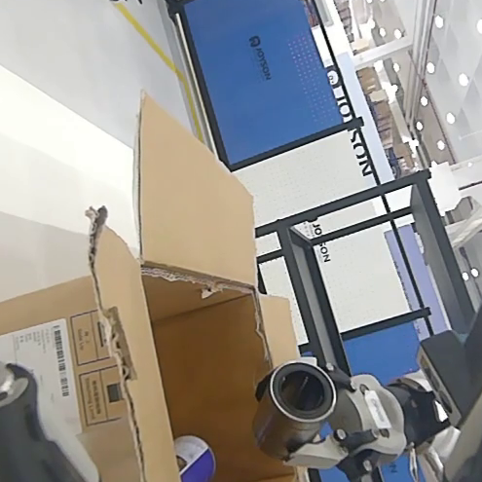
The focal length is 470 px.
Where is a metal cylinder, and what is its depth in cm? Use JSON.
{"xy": [298, 397], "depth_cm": 35.6}
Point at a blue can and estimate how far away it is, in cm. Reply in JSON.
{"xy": [194, 455], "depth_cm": 48.2}
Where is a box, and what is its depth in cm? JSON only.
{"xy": [185, 376], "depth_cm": 53.4}
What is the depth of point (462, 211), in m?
5.645
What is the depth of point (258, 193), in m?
3.458
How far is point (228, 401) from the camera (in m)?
0.521
